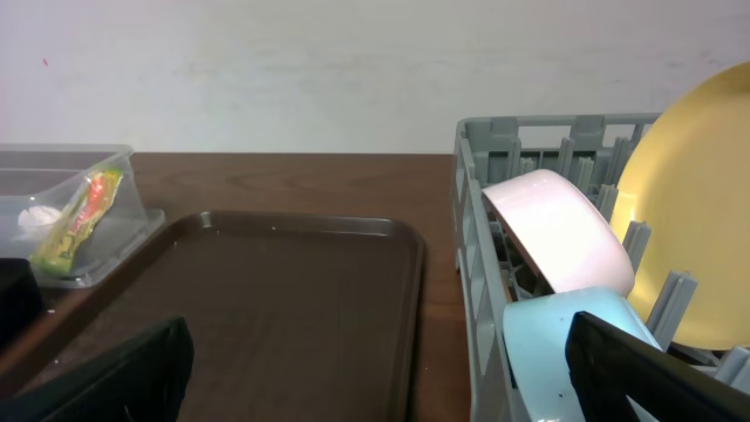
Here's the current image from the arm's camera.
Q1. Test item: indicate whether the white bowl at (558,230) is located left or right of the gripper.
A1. right

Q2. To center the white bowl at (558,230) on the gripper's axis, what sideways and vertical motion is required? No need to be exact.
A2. 11 cm to the right / 3 cm down

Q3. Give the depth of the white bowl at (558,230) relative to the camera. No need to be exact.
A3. 22 cm

